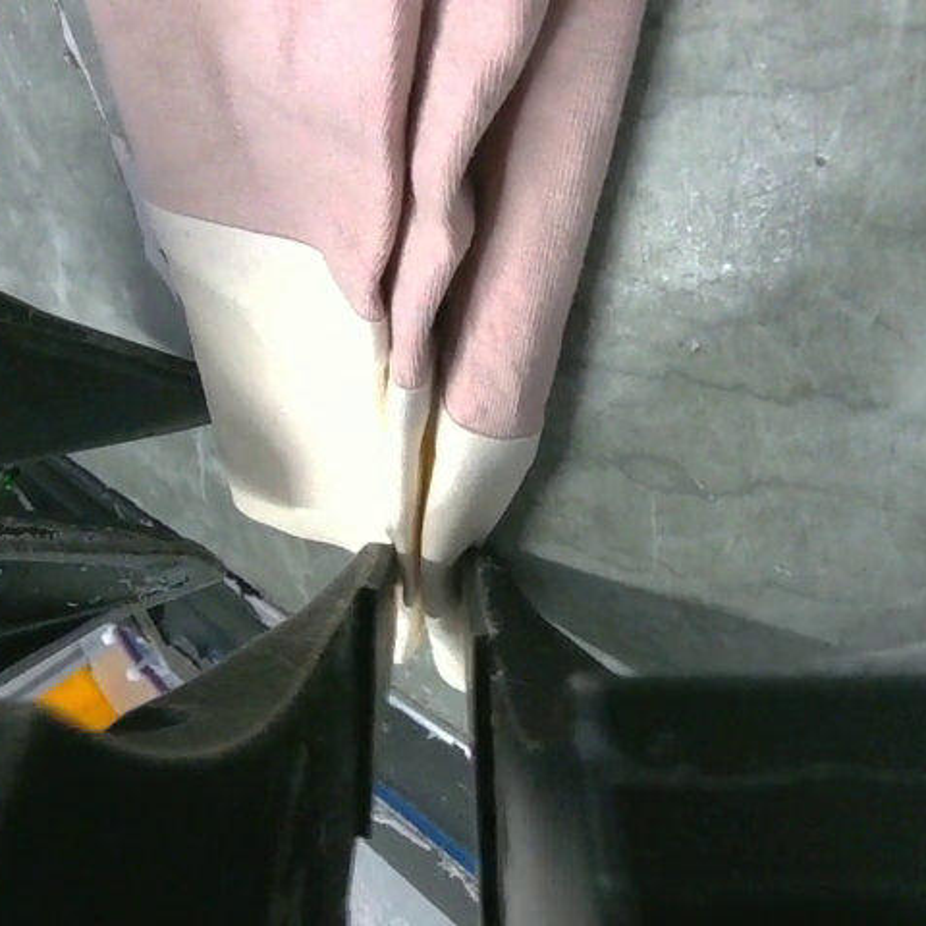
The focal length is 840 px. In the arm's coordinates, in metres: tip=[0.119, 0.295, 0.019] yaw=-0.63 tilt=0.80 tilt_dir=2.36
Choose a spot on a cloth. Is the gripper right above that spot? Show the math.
Cloth: at (373, 139)
Where the gripper would land: (432, 564)
Offset right in the image ≈ -0.002 m
Offset up in the image ≈ 0.077 m
Image right, in the arm's axes = (cos(yaw), sin(yaw)) = (cos(-0.63), sin(-0.63)) = (0.808, -0.589)
Image up, in the arm's axes = (-sin(yaw), cos(yaw)) = (0.589, 0.808)
Move = offset right × image right + offset up × image up = -0.002 × (0.808, -0.589) + 0.077 × (0.589, 0.808) = (0.044, 0.063) m
Target = tip + move = (0.119, 0.295) + (0.044, 0.063) = (0.163, 0.358) m
Length of the move = √(0.044² + 0.063²) = 0.077 m
Lined up (within 0.02 m)? 0.077 ≥ 0.02, so no
